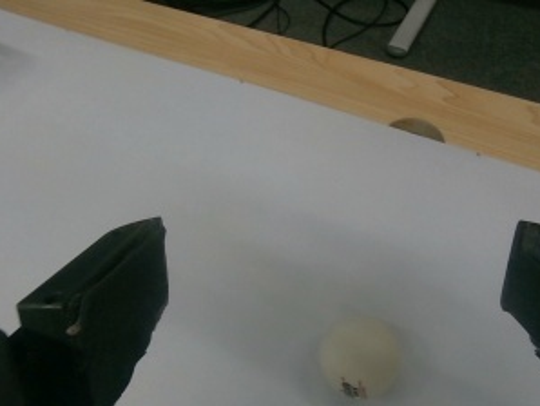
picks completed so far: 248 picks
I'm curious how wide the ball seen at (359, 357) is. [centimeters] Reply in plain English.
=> I'd say 4.0 cm.
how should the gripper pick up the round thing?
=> gently, so it doesn't roll away
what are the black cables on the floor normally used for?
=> carrying power or data
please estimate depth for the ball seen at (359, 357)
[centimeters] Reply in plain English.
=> It's roughly 18.6 cm from the lens.
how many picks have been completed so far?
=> 248 picks
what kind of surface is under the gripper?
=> it's a smooth white surface with a wooden edge along the far side.
